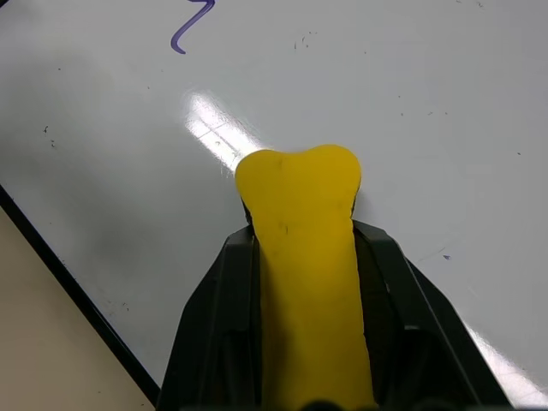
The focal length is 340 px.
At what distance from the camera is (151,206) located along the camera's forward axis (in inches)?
4.74

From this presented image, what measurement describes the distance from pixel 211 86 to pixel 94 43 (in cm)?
5.6

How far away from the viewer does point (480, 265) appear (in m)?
0.106

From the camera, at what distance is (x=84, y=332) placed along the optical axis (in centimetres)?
11.4

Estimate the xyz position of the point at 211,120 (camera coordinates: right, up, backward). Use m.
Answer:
(-0.022, 0.032, -0.126)

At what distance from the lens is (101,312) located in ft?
0.373

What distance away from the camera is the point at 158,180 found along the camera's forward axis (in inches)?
4.83

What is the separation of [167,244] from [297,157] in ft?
0.180

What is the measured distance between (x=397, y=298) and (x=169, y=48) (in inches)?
4.93

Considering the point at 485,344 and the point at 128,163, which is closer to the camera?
the point at 485,344

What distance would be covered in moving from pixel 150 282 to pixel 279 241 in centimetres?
5.4

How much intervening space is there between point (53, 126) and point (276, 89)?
89 millimetres

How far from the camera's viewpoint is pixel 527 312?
0.101 metres

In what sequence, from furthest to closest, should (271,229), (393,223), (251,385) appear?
(393,223) > (271,229) > (251,385)

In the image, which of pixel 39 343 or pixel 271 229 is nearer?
pixel 271 229

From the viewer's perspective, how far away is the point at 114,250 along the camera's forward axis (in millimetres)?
118

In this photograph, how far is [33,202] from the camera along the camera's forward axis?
0.413 feet

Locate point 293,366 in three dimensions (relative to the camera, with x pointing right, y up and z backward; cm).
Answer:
(0.5, -3.8, -7.8)

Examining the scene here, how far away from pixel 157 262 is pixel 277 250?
0.168 feet

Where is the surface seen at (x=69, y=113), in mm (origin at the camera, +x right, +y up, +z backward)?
(-79, 37, -133)

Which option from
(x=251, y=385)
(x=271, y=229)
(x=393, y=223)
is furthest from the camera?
(x=393, y=223)

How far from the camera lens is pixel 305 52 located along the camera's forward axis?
0.421ft
